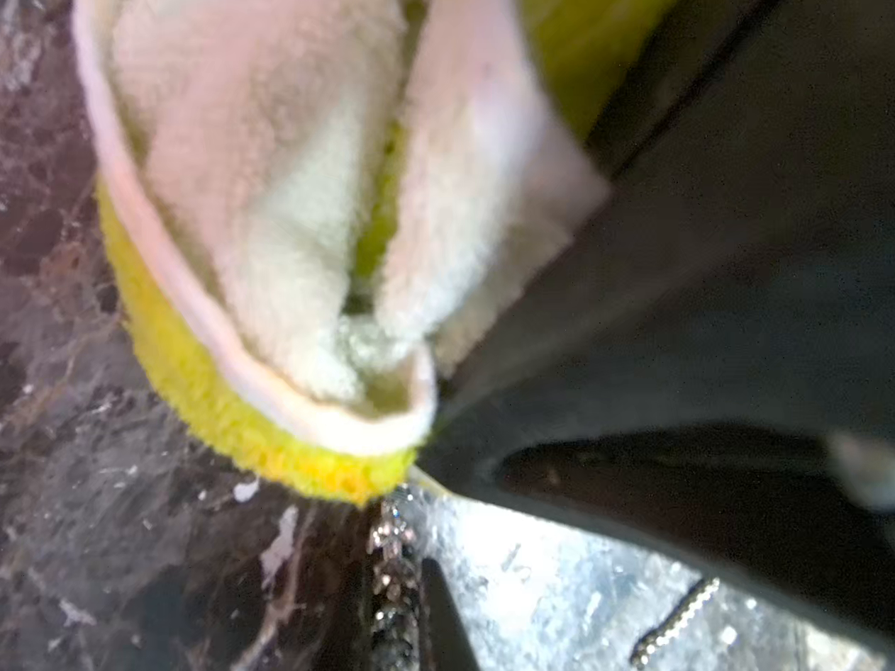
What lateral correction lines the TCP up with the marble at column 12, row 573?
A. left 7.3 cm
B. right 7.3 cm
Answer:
A
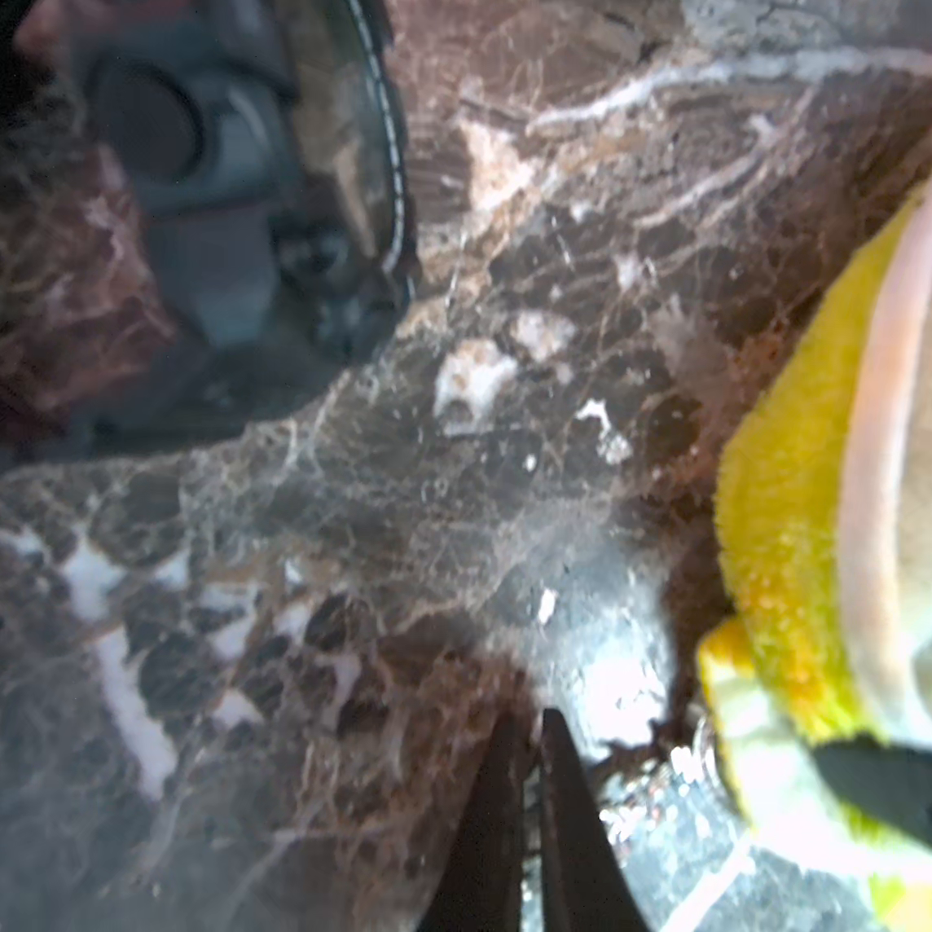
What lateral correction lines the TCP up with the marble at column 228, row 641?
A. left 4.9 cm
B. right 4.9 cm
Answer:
A
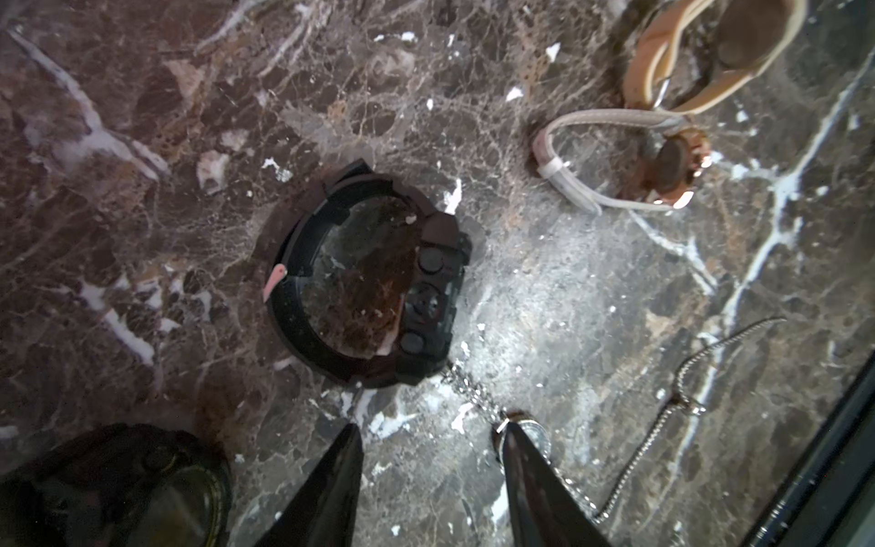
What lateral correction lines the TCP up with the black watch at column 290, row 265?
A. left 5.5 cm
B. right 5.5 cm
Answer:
A
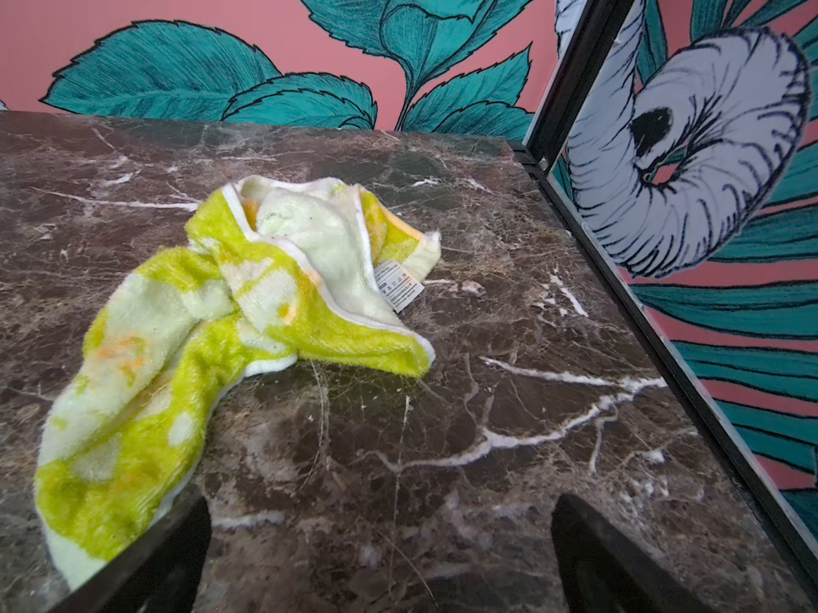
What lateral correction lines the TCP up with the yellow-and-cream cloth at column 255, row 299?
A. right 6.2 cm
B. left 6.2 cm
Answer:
B
